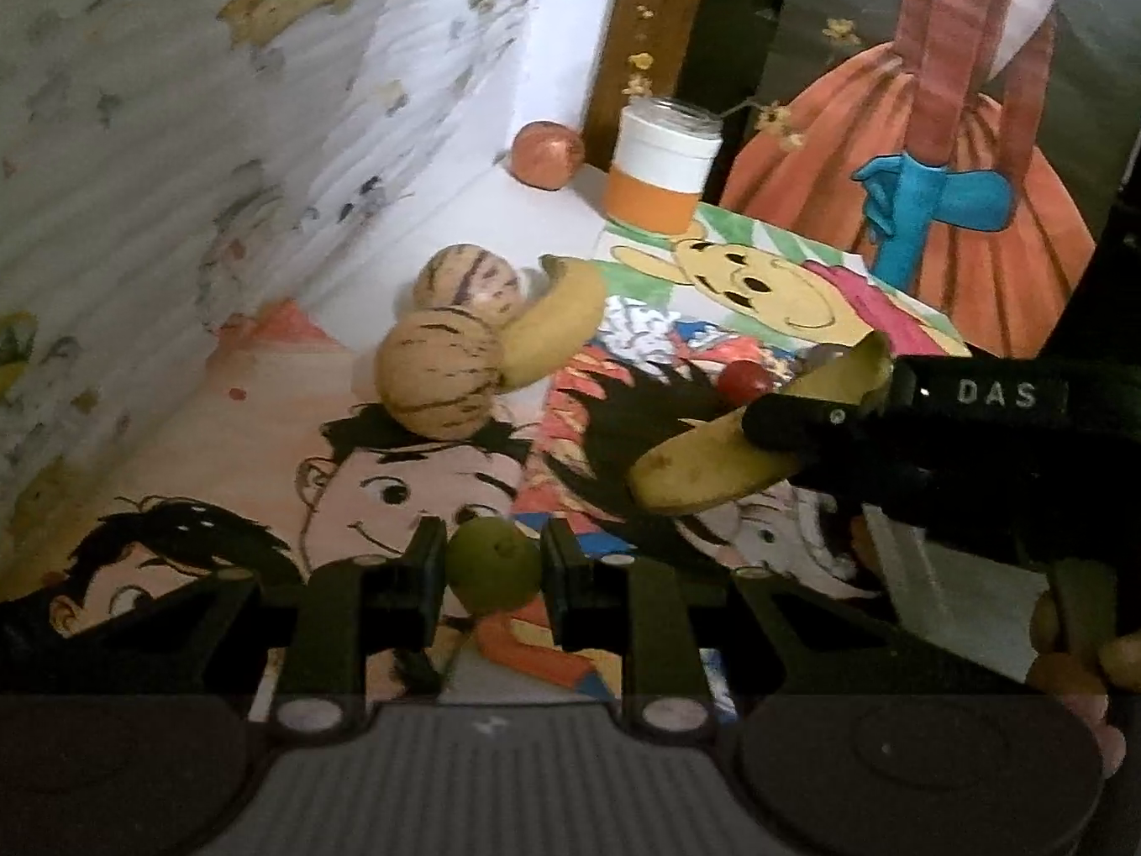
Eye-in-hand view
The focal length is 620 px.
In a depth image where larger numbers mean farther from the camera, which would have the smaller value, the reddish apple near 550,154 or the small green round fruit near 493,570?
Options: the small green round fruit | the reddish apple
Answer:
the small green round fruit
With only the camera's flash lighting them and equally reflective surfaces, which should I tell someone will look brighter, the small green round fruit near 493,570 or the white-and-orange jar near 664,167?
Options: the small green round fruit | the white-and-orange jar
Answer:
the small green round fruit
